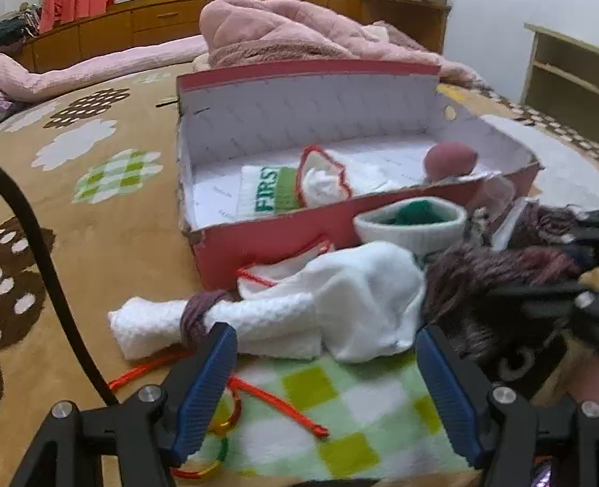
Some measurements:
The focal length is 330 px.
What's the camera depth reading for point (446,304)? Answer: 13.4 centimeters
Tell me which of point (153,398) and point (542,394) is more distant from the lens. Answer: point (542,394)
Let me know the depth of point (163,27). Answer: 172.9 centimeters
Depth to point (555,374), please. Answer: 13.2 centimeters
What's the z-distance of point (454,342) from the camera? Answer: 13.5 centimeters
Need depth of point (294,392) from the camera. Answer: 13.7 centimeters
